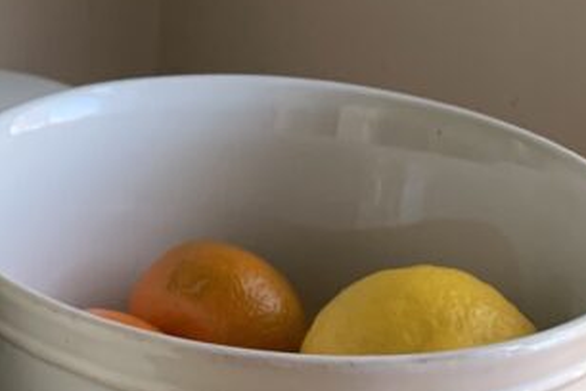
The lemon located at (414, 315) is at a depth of 609 mm.
